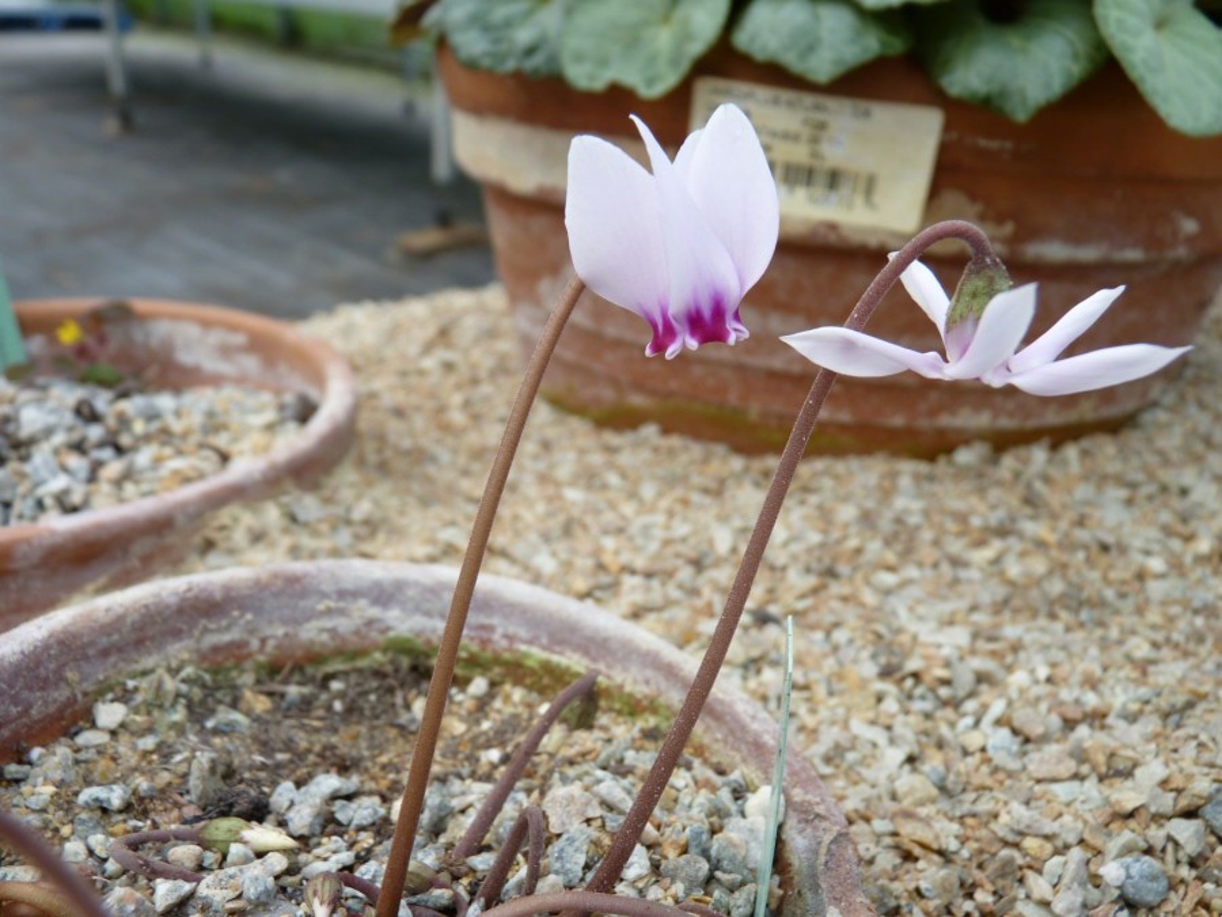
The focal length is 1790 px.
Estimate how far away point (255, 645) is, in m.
0.286
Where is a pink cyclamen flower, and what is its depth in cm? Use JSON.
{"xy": [993, 343], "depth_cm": 18.9}
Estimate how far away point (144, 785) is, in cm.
25.8
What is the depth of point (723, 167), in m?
0.198
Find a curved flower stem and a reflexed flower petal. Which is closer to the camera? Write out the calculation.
Curved flower stem: at (755, 557), depth ≈ 21.6 cm
Reflexed flower petal: at (676, 228), depth ≈ 19.4 cm
Compare the depths: 19.4 < 21.6
Closer: reflexed flower petal
